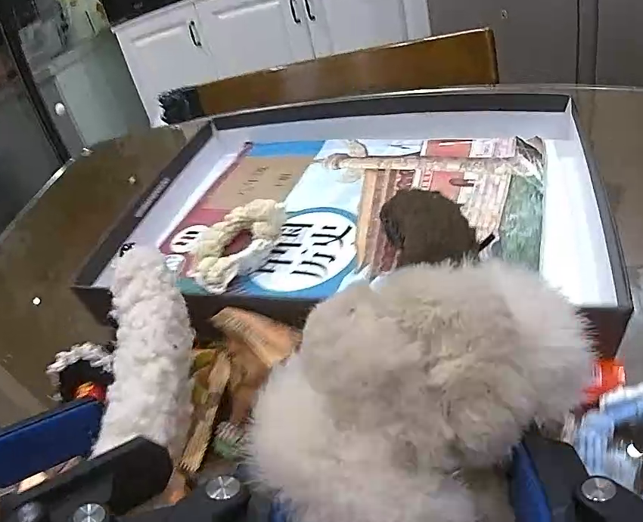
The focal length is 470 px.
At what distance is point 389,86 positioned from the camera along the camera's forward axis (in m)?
0.546

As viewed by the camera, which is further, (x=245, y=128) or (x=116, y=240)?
(x=245, y=128)

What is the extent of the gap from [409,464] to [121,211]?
41.6 centimetres

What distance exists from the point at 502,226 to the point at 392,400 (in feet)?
0.659

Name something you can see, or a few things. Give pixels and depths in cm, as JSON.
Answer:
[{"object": "fluffy beige hair clip", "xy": [417, 380], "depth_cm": 8.0}, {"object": "pale blue scrunchie", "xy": [636, 442], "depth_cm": 14.1}]

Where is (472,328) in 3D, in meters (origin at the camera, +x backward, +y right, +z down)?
(-0.085, 0.029, 0.013)

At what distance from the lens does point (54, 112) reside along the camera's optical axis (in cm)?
161.4

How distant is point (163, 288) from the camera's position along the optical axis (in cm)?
16.9

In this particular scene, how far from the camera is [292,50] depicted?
1631 millimetres

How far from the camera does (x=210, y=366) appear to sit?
8.66 inches

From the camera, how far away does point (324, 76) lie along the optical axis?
0.567 metres

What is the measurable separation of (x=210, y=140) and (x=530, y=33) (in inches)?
38.56

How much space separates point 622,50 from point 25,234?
1302 millimetres

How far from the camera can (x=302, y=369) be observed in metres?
0.089

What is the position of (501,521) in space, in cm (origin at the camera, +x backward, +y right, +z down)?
(-8.0, 3.5, 5.4)

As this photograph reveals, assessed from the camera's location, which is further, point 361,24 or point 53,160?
point 53,160

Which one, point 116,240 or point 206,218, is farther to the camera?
point 206,218

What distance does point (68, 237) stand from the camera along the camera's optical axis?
0.422 metres
